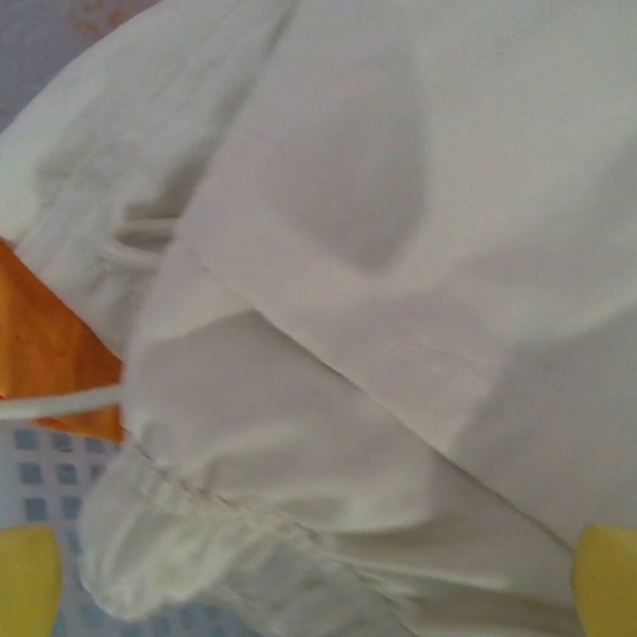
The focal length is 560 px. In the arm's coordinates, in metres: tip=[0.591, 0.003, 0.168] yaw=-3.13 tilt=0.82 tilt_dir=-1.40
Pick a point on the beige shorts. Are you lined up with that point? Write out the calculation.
Beige shorts: pixel (424, 288)
Where the gripper would land if it went straight down: (342, 550)
Gap right in the image ≈ 0.022 m
Gap up in the image ≈ 0.056 m
Image right, in the arm's axes = (cos(yaw), sin(yaw)) = (cos(-3.13), sin(-3.13)) = (-1.000, -0.012)
Image up, in the arm's axes = (-sin(yaw), cos(yaw)) = (0.012, -1.000)
Move = gap right × image right + gap up × image up = 0.022 × (-1.000, -0.012) + 0.056 × (0.012, -1.000) = (-0.021, -0.056) m
Target = tip + move = (0.591, 0.003) + (-0.021, -0.056) = (0.570, -0.053) m
Length of the move = √((-0.021)² + (-0.056)²) = 0.060 m
Lined up (within 0.02 m)? 0.060 ≥ 0.02, so no
